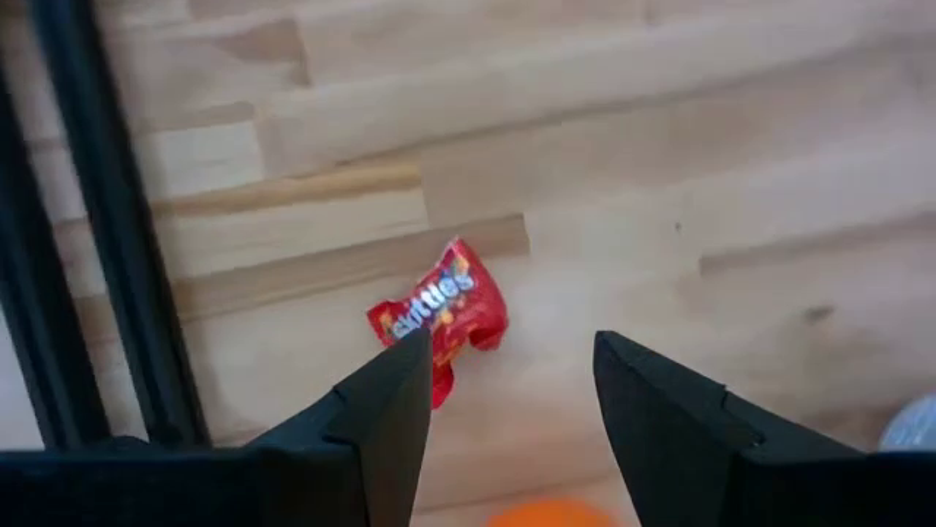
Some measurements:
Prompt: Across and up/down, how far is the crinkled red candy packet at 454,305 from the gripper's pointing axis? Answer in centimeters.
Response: left by 2.0 cm / down by 4.7 cm

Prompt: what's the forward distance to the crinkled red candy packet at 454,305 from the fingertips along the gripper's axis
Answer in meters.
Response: 0.129 m

